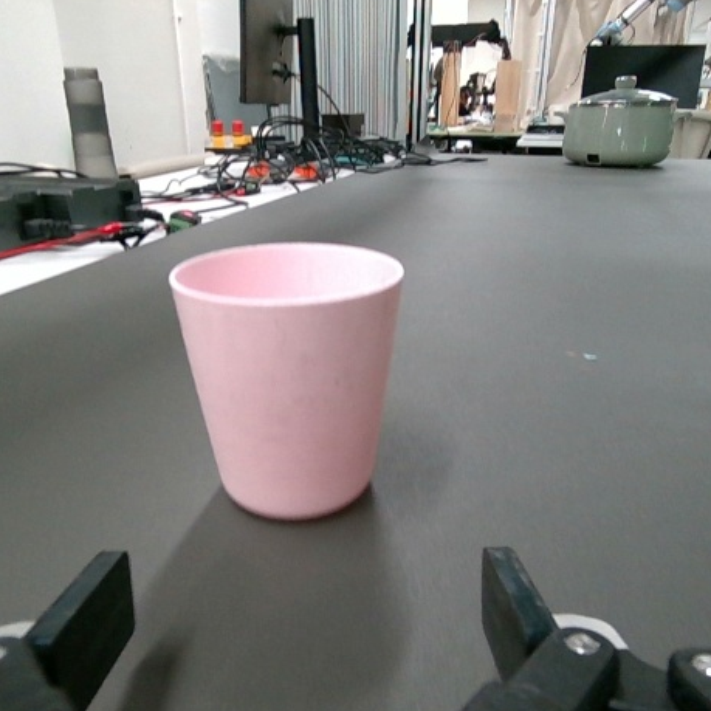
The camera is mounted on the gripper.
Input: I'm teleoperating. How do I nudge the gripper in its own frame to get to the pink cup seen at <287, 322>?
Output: 0.7 cm left, 7.3 cm up, 1.1 cm forward.
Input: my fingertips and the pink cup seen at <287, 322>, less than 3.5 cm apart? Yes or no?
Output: No.
